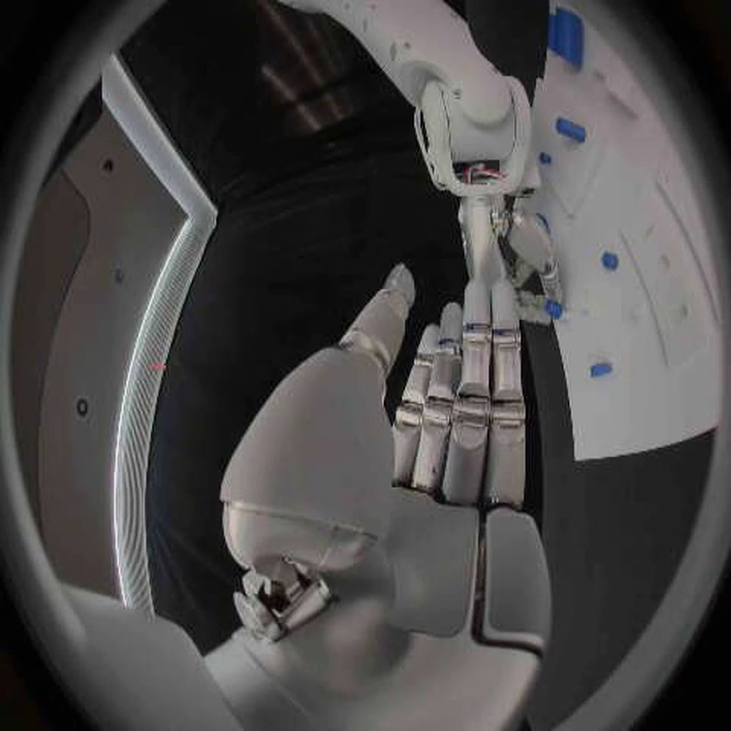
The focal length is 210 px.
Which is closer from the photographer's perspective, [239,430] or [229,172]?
[239,430]

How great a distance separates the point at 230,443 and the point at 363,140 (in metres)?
1.649

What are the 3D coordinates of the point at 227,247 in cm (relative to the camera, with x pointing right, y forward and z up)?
(-93.8, 111.8, 63.8)

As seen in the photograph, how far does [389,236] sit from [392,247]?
0.188ft

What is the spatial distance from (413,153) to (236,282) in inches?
49.30

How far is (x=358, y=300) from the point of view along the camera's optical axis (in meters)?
0.780

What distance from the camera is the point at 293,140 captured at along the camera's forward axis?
1.092 metres

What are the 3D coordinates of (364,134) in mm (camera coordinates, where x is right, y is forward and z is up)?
(-24, 1095, 1281)

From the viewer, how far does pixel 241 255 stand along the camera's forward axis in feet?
3.436

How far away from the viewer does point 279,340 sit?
2.636 feet

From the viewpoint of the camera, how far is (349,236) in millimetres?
897

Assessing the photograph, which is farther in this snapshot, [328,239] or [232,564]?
[328,239]

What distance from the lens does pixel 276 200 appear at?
1158 mm

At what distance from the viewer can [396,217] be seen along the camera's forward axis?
2.899 ft

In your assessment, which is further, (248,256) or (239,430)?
(248,256)

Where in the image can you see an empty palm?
(442,459)

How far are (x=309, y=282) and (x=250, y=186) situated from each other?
112.5 cm

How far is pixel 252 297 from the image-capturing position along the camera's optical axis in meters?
0.914
